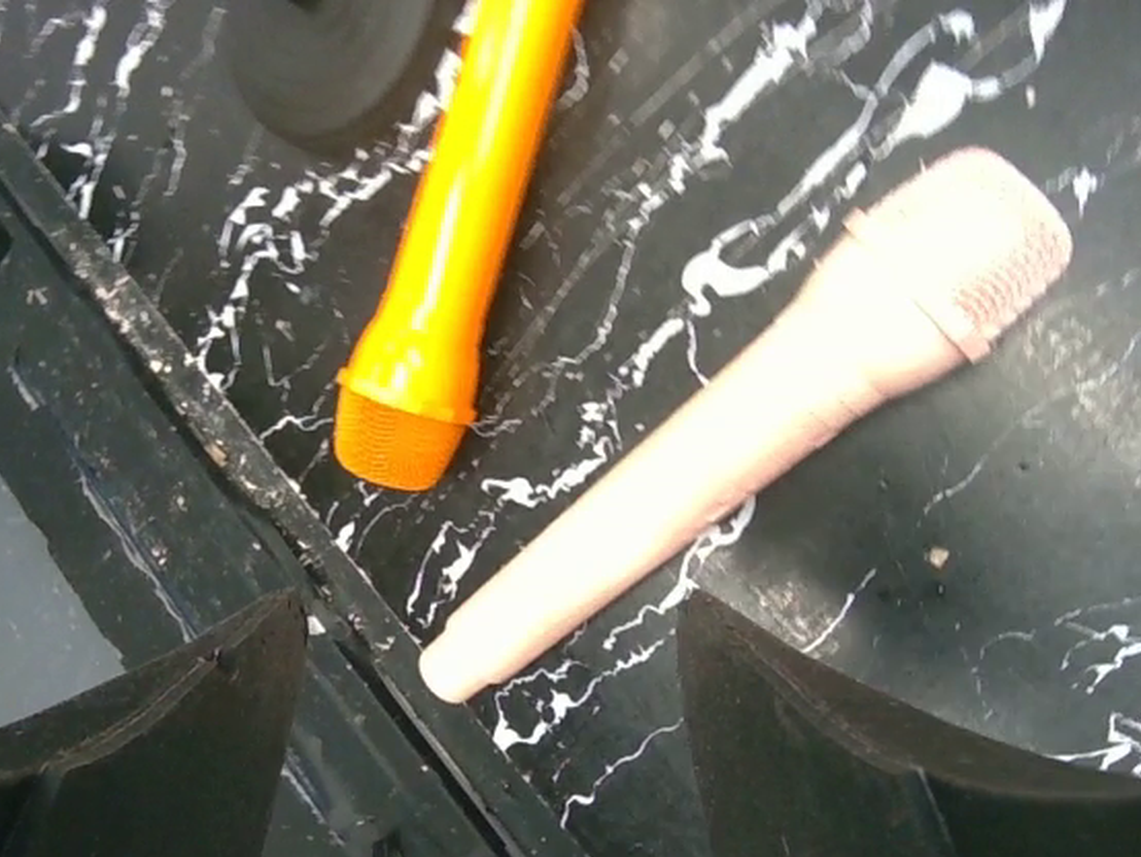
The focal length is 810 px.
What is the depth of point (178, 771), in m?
0.090
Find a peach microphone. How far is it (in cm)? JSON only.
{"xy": [931, 272], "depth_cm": 19.3}
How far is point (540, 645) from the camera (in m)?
0.279
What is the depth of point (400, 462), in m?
0.279
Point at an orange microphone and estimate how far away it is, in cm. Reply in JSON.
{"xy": [408, 380], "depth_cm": 26.7}
